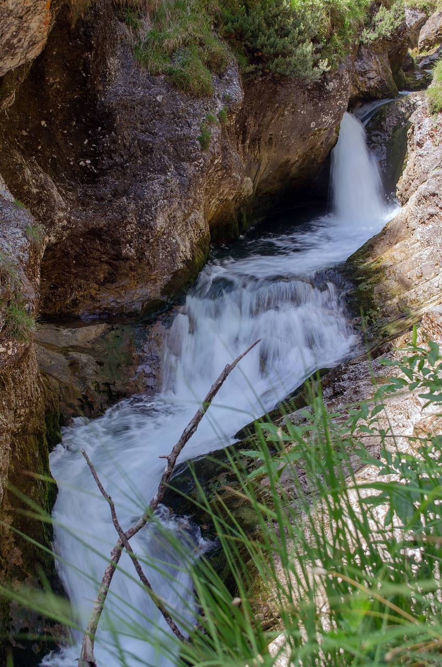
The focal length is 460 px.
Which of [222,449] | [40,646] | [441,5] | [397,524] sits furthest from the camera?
[441,5]

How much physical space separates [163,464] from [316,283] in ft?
10.6

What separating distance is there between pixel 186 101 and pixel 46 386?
14.5 ft

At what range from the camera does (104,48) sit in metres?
5.97

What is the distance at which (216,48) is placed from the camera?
688 cm

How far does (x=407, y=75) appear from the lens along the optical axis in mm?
12609

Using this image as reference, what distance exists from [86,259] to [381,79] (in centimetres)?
868

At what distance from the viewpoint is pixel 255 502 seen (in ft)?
3.51

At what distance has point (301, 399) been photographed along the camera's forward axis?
434 cm

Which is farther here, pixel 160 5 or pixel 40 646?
pixel 160 5

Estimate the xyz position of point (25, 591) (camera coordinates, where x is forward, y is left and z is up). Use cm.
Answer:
(291, 124, -163)

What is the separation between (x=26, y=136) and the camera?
18.3ft

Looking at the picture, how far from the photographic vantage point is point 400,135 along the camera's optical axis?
380 inches

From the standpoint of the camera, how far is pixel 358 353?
5.01 m

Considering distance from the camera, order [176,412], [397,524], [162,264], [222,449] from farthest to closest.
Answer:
[162,264] → [176,412] → [222,449] → [397,524]

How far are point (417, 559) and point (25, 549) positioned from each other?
2.71 meters

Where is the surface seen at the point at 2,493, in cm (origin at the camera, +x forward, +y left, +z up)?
(295, 140, -103)

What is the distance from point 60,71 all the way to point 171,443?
467 cm

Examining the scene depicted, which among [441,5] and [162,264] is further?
[441,5]

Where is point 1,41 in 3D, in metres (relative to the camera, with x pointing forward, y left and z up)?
(3.35, 1.60, 2.13)

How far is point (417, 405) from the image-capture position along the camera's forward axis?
3012mm

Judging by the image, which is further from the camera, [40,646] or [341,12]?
[341,12]

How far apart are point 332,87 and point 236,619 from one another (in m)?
9.32
